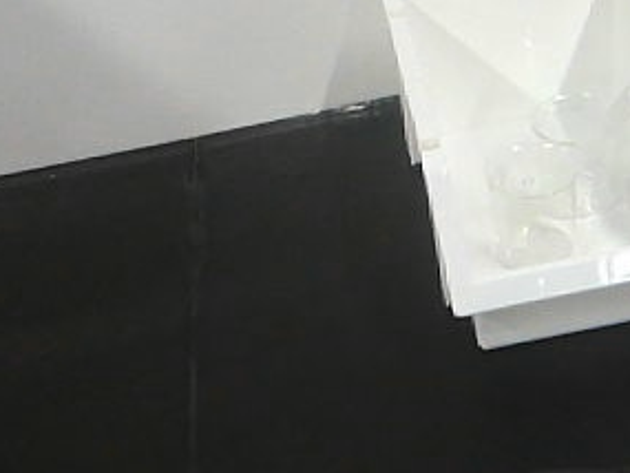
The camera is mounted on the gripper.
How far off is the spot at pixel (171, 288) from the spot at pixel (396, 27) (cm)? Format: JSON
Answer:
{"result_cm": 20.6}
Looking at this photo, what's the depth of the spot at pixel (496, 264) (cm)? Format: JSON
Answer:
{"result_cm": 56.9}
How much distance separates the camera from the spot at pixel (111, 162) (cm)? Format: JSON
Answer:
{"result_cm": 78.4}
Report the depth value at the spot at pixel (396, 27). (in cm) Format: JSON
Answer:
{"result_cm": 62.9}
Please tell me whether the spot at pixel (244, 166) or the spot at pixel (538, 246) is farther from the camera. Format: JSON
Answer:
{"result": "spot at pixel (244, 166)"}
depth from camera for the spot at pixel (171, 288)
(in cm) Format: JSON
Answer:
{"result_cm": 66.7}
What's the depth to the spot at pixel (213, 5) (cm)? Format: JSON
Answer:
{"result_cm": 72.5}
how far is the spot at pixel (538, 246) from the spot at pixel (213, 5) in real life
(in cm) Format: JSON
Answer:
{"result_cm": 27.4}
